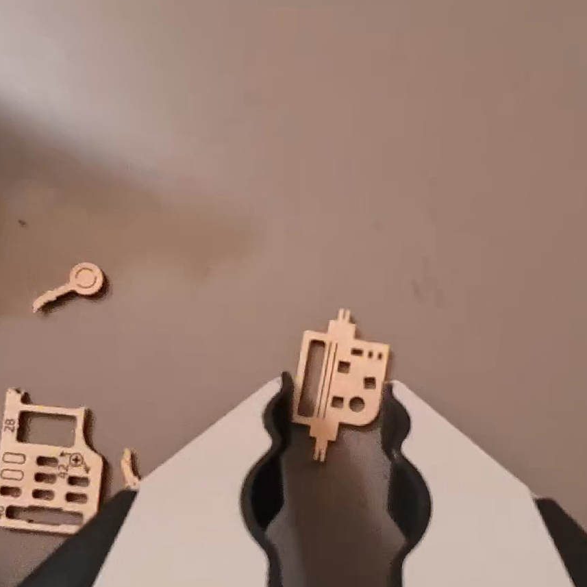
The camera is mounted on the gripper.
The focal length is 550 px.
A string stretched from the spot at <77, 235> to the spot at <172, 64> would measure 57 mm.
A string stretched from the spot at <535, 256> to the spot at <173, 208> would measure 105 mm.
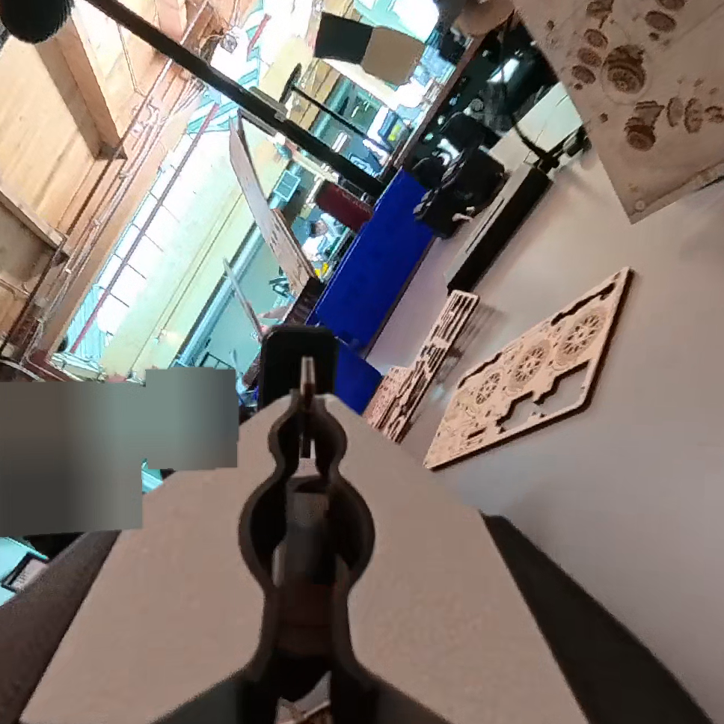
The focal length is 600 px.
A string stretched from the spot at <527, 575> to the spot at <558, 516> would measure 193 mm.
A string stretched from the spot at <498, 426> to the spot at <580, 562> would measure 142 mm.
